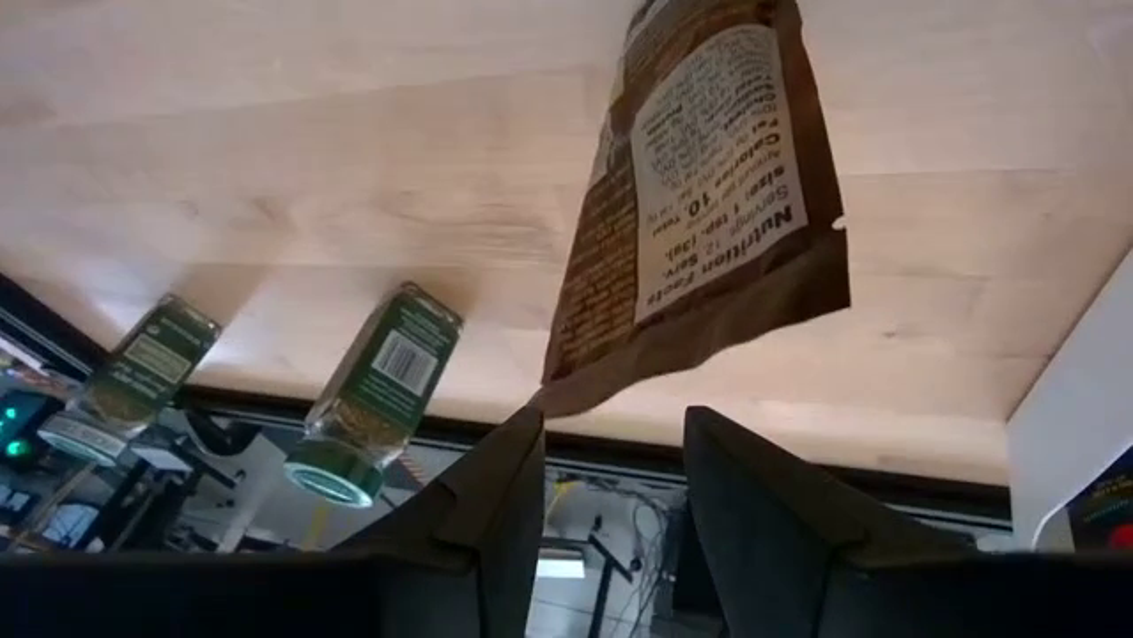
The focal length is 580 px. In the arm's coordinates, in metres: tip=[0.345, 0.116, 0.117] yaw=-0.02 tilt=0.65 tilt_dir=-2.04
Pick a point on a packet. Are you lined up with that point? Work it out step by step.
Packet: pixel (700, 185)
Spot straight below the gripper: (724, 91)
Gap right in the picture ≈ 0.002 m
Gap up in the picture ≈ 0.027 m, after correcting for the viewing angle (in raw pixels, the point is below the landing spot)
Picture right, in the arm's axes = (cos(yaw), sin(yaw)) = (cos(-0.02), sin(-0.02)) = (1.000, -0.020)
Picture up, in the arm's axes = (-sin(yaw), cos(yaw)) = (0.020, 1.000)
Move = gap right · picture right + gap up · picture up = 0.002 · (1.000, -0.020) + 0.027 · (0.020, 1.000) = (0.003, 0.027) m
Target = tip + move = (0.345, 0.116) + (0.003, 0.027) = (0.348, 0.143) m
Length of the move = √(0.003² + 0.027²) = 0.027 m
Lined up (within 0.02 m)? 0.027 ≥ 0.02, so no
